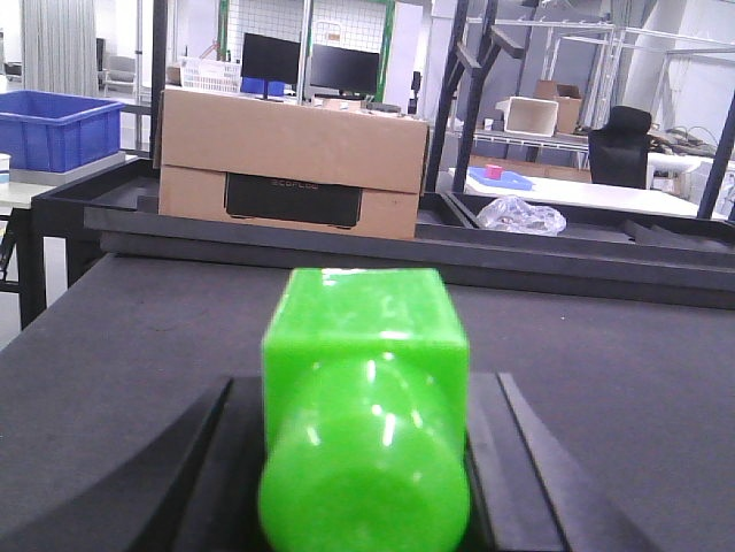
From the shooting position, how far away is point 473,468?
8.6cm

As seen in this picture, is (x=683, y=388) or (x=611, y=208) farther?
(x=611, y=208)

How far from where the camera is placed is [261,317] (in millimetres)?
813

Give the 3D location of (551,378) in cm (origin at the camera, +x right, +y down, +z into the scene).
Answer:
(26.2, 16.9, 75.4)

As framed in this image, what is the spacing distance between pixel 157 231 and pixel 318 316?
914 mm

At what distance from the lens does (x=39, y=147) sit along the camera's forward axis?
1.415 m

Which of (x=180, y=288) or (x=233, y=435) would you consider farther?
(x=180, y=288)

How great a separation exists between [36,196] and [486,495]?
4.706ft

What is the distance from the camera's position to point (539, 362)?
0.793 metres

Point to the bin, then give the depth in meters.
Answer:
[56,129], 1.409 meters

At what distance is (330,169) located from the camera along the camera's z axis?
3.202 ft

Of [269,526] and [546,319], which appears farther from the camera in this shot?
[546,319]

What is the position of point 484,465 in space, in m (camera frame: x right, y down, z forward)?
(0.020, 0.032, 0.086)

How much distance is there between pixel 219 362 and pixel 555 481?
64.1 cm

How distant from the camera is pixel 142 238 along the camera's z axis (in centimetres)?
96.0

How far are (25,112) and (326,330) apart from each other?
6.276 ft

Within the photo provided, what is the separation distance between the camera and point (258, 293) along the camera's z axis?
35.20 inches

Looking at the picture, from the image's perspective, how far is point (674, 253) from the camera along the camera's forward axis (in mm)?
1277

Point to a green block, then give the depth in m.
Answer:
[365, 334], 0.090 m
